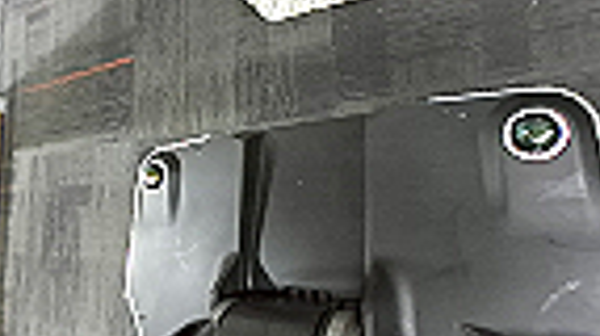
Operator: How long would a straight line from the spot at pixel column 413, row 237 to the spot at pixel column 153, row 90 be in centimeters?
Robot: Approximately 85.7cm
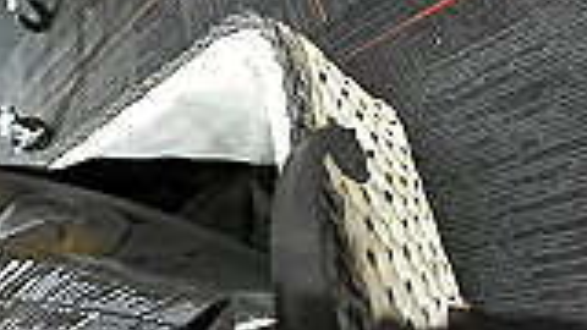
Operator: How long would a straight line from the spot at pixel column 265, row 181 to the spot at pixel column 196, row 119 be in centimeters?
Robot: Approximately 6.5cm
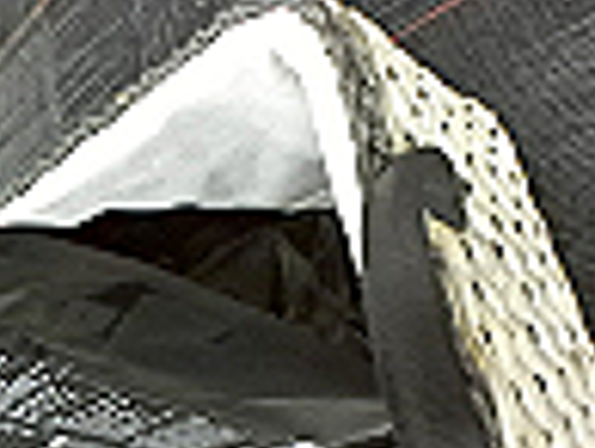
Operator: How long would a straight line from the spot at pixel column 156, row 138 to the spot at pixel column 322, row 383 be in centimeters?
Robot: Approximately 12.2cm
